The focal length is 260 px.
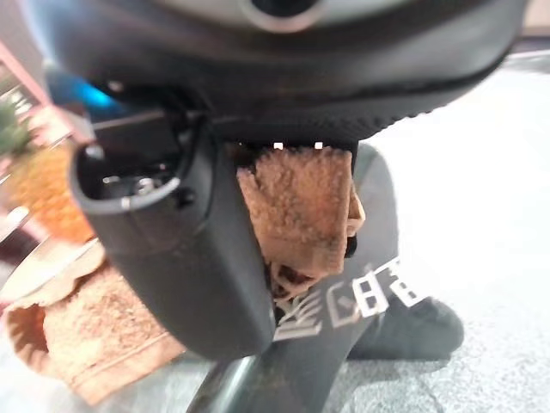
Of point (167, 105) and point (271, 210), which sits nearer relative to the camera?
point (167, 105)

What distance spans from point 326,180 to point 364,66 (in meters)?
0.057

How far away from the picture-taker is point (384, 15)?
1.68 inches

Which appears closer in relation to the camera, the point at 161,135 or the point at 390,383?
the point at 161,135

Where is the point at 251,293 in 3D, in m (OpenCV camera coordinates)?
(-0.007, 0.024, 0.080)

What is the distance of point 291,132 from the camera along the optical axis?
0.073 m

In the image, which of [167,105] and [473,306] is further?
[473,306]

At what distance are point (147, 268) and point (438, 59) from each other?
0.076 meters

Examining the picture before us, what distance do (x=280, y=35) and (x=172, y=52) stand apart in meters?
0.019

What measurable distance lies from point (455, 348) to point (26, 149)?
0.617 metres

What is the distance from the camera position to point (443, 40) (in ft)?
0.146

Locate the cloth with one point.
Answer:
(301, 211)

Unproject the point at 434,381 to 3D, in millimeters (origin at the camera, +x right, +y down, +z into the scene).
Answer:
(216, 225, 350)

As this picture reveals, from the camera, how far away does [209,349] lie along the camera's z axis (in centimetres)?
9.0

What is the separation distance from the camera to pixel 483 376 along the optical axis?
33.4 centimetres

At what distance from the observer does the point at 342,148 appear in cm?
9.7

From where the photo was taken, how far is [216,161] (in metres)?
0.063

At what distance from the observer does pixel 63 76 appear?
4.8 centimetres
